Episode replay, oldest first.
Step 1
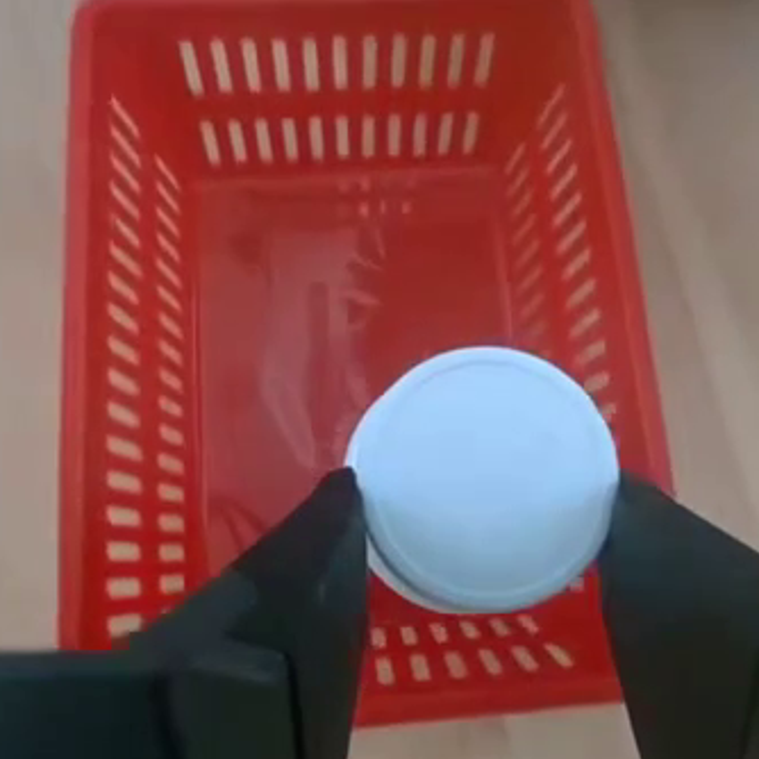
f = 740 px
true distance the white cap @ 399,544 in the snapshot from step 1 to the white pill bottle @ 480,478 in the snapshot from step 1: 1.4 cm
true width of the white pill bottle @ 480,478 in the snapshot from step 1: 3.4 cm
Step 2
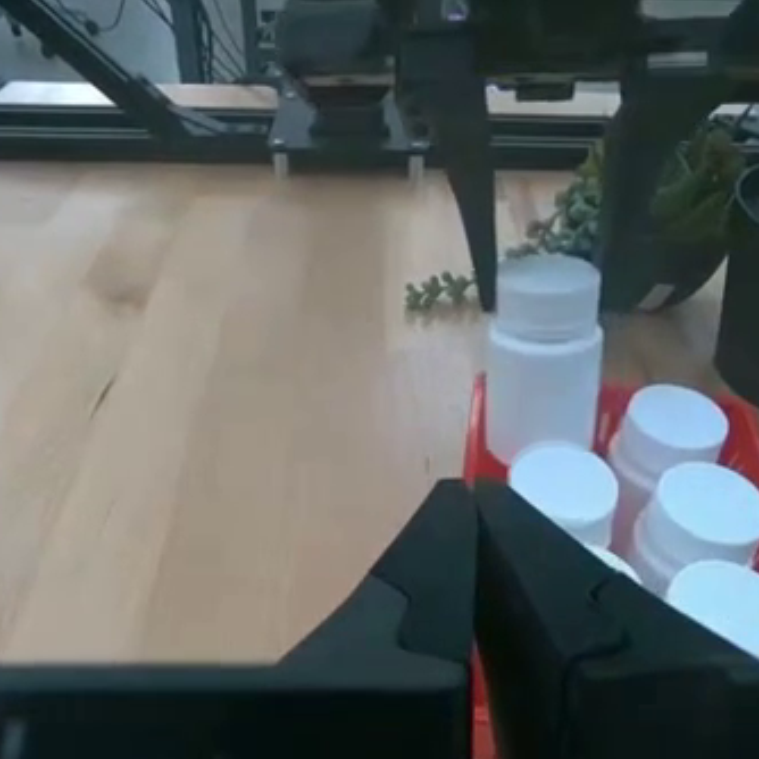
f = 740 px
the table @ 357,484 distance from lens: 33.5 cm
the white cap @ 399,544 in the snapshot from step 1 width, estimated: 3.3 cm
